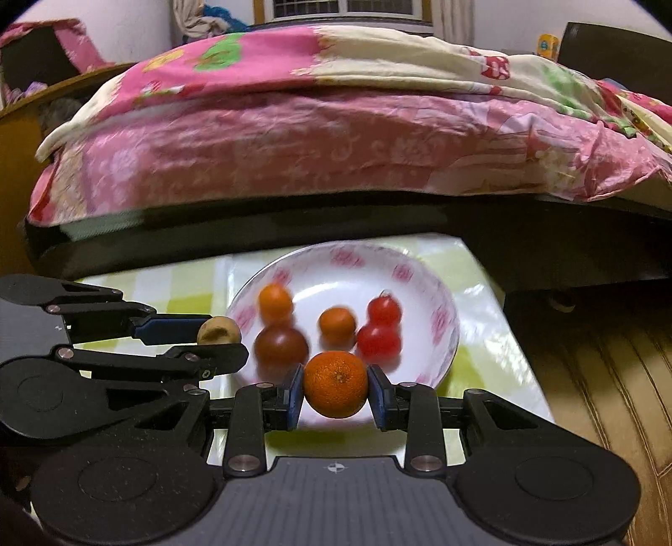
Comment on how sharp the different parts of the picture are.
The gripper and the fruit it holds look fairly sharp, while the plate and its contents are a little soft.
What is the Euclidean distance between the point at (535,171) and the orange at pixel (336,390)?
approximately 34.6 cm
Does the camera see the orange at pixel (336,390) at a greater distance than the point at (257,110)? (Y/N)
N
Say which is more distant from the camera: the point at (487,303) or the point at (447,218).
the point at (447,218)
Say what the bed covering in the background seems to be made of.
It seems to be made of fabric.
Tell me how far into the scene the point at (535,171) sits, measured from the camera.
approximately 29.5 cm
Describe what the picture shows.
A black gripper holds a round orange fruit in front of a plate of small red, orange and brownish round produce on a checked cloth, with a bed covered in colourful bedding behind.
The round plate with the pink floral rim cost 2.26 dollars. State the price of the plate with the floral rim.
2.26 dollars
